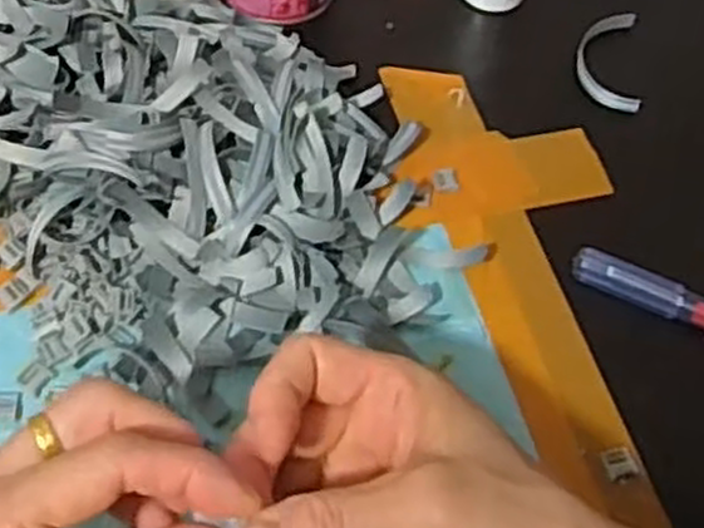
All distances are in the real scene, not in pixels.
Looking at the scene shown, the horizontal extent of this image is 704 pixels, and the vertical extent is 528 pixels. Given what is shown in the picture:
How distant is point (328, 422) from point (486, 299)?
135mm

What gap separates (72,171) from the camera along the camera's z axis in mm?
431

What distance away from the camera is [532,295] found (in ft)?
1.466

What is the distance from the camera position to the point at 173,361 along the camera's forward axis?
410 millimetres

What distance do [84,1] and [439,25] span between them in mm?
206

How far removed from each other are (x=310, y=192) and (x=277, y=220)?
20 millimetres

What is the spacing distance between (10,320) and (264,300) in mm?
109

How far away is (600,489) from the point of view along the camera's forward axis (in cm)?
39.8

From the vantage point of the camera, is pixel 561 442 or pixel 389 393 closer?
pixel 389 393

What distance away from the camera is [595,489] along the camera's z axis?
0.397 meters

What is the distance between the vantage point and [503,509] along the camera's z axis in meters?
0.296

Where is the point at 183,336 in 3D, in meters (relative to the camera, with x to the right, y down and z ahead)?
(-0.072, 0.030, 0.415)

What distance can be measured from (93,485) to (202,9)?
0.314 metres

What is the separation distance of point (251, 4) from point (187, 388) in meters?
0.218

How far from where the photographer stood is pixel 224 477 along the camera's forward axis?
285 mm

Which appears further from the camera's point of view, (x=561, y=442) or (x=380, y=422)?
(x=561, y=442)

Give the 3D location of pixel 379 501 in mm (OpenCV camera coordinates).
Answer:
(8, 69, 293)

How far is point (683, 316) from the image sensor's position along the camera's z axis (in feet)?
1.417

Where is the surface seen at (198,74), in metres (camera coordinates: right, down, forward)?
(-0.075, -0.092, 0.460)

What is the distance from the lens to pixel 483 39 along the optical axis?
560mm
